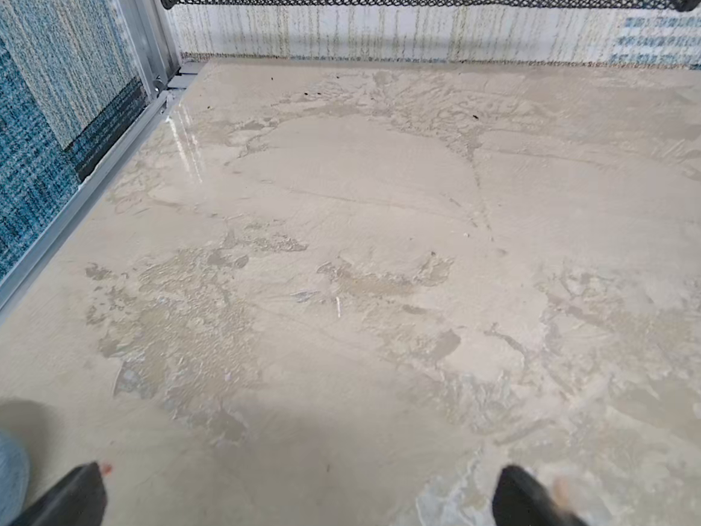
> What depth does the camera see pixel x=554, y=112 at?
33.0 cm
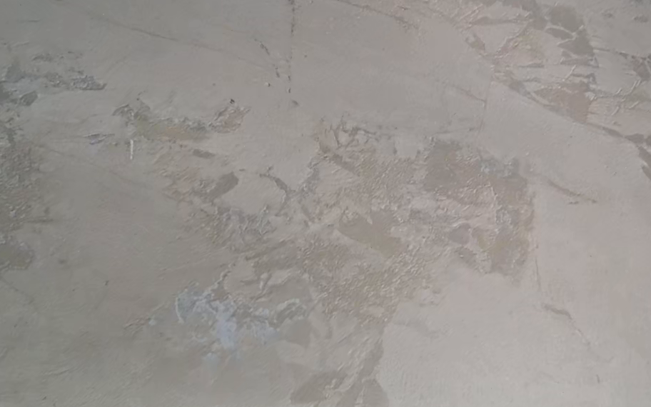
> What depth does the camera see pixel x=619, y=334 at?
25.9 cm
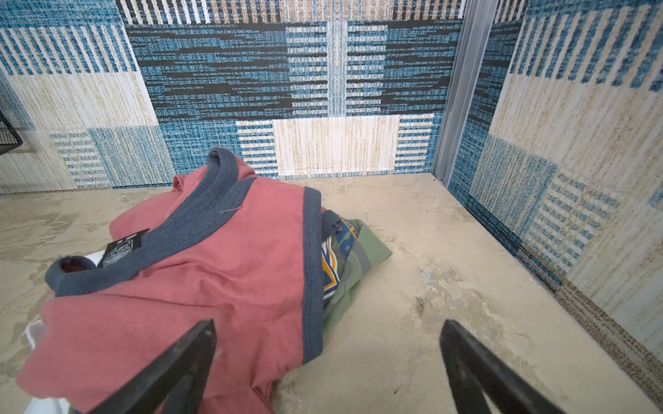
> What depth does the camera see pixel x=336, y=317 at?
21.3 cm
